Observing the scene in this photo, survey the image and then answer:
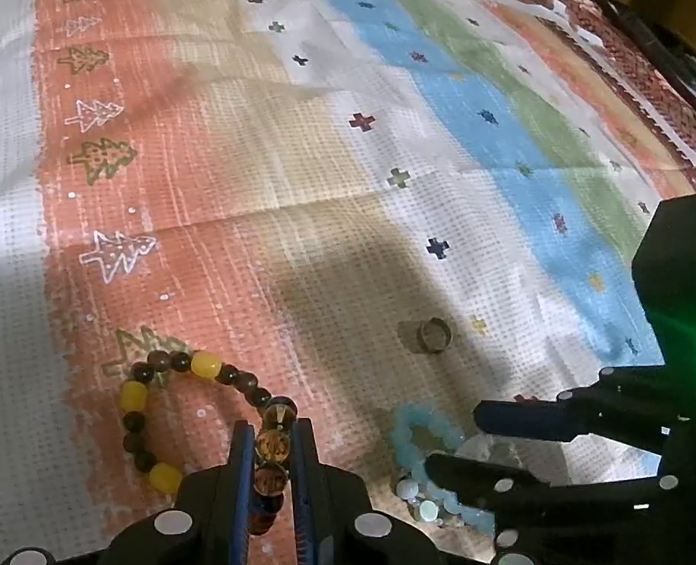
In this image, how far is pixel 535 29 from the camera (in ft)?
2.268

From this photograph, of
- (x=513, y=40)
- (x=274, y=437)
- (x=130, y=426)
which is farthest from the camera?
(x=513, y=40)

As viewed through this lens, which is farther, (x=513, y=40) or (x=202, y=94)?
(x=513, y=40)

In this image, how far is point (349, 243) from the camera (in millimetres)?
279

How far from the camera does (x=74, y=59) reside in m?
0.301

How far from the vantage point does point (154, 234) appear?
24.2 centimetres

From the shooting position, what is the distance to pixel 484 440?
0.232 m

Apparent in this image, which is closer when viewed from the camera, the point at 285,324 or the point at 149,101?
the point at 285,324

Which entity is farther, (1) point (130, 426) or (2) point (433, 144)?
(2) point (433, 144)

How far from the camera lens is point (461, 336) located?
0.268 meters

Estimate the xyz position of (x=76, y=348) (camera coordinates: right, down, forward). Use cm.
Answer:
(-12.8, 3.0, 19.3)

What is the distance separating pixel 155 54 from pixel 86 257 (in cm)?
21.0

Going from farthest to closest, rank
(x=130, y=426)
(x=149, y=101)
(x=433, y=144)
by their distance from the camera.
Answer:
(x=433, y=144) → (x=149, y=101) → (x=130, y=426)

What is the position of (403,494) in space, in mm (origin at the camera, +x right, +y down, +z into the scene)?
(29, 99, 206)

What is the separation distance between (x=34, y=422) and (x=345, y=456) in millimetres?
147

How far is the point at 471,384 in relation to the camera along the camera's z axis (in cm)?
25.3

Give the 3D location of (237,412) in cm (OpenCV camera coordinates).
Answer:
(-5.0, 6.0, 20.4)

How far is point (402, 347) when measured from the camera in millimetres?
252

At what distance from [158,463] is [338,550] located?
13.7 cm

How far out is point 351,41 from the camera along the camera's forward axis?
0.426 metres

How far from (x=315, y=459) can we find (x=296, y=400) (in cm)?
12.1

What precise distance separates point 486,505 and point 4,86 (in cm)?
40.8

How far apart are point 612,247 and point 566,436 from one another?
0.863ft
